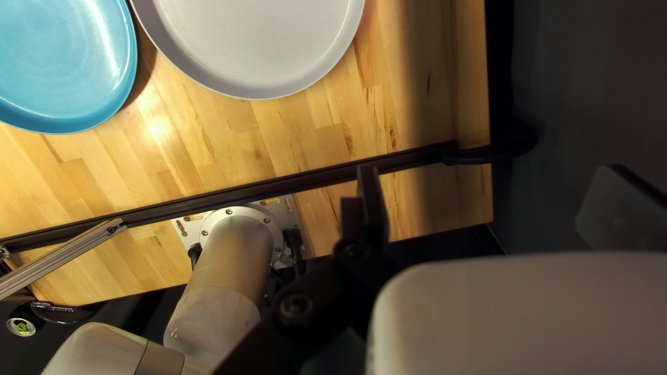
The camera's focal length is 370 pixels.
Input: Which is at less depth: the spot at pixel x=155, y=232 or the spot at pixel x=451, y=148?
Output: spot at pixel x=451, y=148
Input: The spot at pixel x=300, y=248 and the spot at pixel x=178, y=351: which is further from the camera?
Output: spot at pixel x=300, y=248
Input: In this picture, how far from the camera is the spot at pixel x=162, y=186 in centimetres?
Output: 52.6
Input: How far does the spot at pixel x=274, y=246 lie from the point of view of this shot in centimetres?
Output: 56.0
